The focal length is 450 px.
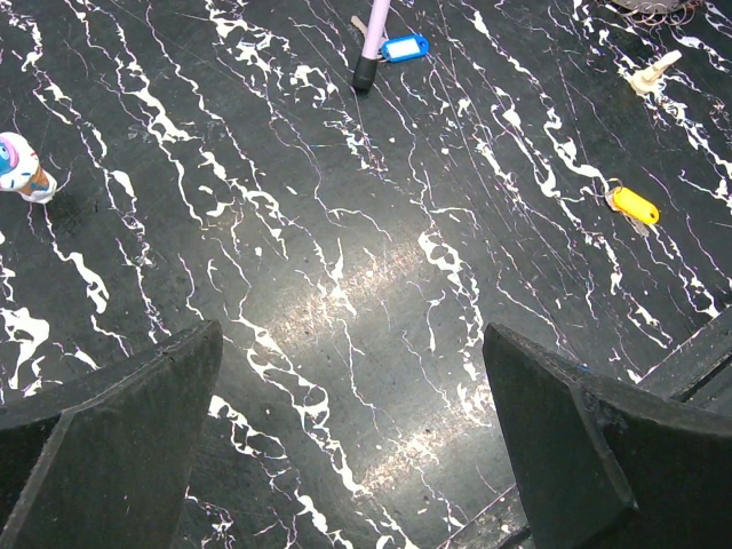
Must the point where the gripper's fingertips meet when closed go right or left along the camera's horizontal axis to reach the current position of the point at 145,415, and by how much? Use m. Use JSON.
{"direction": "left", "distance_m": 0.044}

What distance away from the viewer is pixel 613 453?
7.5cm

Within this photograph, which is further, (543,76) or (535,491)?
(543,76)

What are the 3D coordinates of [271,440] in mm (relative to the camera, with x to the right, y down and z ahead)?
(-62, 117, 323)

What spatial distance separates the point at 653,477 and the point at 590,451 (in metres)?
0.017

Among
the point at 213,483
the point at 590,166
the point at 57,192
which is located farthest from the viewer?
the point at 590,166

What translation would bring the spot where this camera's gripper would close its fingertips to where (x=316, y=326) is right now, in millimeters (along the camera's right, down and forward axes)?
(-30, 19, 199)

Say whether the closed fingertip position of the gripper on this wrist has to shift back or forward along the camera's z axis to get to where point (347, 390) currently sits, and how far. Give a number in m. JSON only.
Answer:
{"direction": "forward", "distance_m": 0.190}

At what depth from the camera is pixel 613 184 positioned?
16.52 inches

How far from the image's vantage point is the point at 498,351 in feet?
0.438

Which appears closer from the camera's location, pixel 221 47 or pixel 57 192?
pixel 57 192

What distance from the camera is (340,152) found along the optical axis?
39.0cm

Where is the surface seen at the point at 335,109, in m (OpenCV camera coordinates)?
(-0.020, -0.151, 0.400)

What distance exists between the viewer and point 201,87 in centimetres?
38.8

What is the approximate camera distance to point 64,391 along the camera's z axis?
0.086 meters

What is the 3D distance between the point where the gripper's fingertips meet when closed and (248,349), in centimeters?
20.7

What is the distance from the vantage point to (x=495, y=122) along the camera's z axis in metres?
0.420

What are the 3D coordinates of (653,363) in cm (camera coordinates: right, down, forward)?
(25.3, 7.3, 37.9)

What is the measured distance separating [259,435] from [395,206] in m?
0.212

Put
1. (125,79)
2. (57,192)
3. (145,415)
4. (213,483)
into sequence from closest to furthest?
(145,415) < (213,483) < (57,192) < (125,79)

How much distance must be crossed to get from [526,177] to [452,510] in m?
0.288

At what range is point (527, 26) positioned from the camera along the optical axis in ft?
1.495

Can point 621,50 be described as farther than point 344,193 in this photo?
Yes

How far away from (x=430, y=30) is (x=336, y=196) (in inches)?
8.08

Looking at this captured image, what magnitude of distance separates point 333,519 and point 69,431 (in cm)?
28.6

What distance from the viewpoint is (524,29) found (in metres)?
0.455
